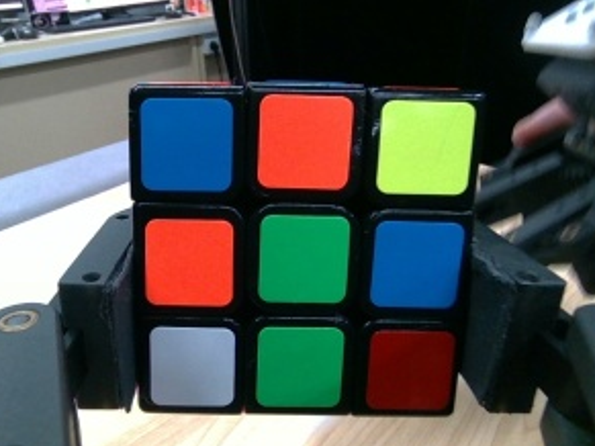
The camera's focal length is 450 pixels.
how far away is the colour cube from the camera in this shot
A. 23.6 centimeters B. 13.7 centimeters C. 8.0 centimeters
C
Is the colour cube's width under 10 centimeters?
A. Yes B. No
A
